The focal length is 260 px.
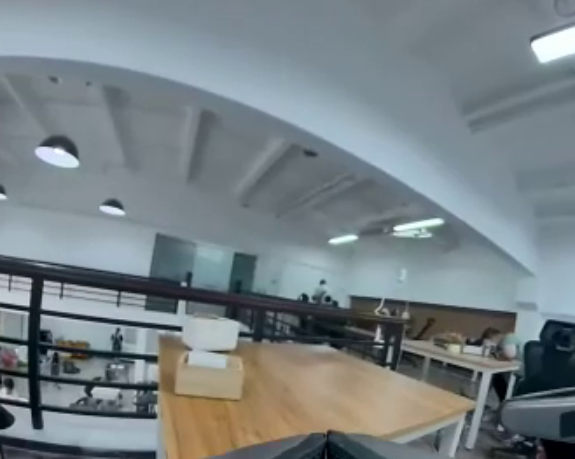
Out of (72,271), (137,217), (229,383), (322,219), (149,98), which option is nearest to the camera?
(229,383)

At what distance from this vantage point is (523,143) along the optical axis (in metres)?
2.865

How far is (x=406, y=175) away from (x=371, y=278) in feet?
15.807

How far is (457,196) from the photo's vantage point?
2584 mm

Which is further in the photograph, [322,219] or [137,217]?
[322,219]

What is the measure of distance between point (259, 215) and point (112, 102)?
431.4 cm

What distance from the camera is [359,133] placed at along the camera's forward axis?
209.3cm

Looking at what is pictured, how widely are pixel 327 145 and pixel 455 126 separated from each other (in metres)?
1.963

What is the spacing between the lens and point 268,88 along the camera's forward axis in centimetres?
181.2

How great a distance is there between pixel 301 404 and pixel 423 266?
5960mm

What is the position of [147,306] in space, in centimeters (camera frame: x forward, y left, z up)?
(639.0, 369.9, -183.9)

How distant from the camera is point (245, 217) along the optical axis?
23.603 feet

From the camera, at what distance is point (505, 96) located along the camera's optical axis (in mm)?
2455

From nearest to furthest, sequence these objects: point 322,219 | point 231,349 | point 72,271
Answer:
point 231,349 → point 72,271 → point 322,219

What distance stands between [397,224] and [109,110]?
5.845 m

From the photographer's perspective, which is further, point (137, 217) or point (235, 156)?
point (137, 217)

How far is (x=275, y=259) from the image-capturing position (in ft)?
23.741

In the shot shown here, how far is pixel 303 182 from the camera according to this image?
574.2 cm

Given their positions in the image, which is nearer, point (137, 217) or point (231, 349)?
point (231, 349)

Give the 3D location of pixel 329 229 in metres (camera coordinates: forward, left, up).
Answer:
(7.226, -1.131, 0.019)

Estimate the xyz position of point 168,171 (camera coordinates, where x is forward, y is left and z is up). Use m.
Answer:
(6.321, 2.810, 1.448)

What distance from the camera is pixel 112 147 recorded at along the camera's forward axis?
16.650ft

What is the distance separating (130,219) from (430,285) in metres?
7.233
